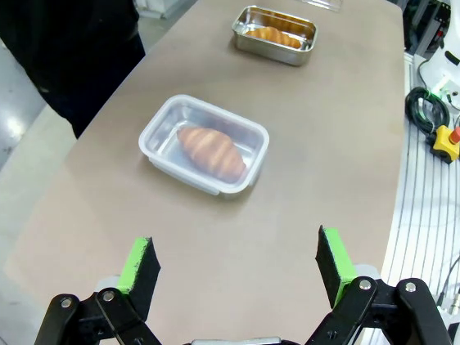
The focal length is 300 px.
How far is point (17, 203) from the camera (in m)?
1.364
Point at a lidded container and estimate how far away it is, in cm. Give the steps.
Pixel: (204, 143)
Endpoints: (149, 122), (259, 169)
Span in the image = √((259 - 149)² + (169 - 122)²) = 120 px
Physical span ≈ 19.8 cm
Distance from the camera = focal length × physical span / span in the image = 300 × 19.8 / 120 = 49.5 cm
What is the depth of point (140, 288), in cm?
11.2
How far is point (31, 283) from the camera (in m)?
0.383
